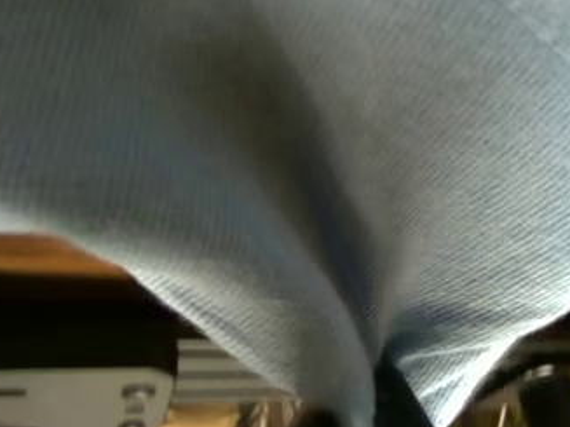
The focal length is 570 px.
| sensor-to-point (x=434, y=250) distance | 119 mm. |
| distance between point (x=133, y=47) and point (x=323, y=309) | 56 mm. |
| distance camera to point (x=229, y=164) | 105 mm. |
